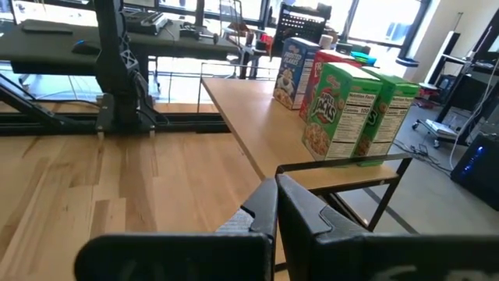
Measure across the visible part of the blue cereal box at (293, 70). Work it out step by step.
Actual size ≈ 12.7 cm
Edge pixels: (282, 103), (304, 39)
Size in the image = √((304 - 282)² + (103 - 39)²) = 68 px
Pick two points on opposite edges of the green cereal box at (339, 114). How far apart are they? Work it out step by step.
Actual size ≈ 7.9 cm
Edge pixels: (311, 103), (364, 125)
Size in the image = √((364 - 311)² + (125 - 103)²) = 57 px
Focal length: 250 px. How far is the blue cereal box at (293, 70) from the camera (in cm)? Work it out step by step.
Depth = focal length · actual size / size in the image = 250 · 12.7 / 68 = 46.7 cm
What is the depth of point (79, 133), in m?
0.56
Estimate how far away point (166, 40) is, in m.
0.90
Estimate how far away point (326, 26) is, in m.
2.26
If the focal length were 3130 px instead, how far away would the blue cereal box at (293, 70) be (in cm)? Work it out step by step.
Depth = focal length · actual size / size in the image = 3130 · 12.7 / 68 = 584.6 cm
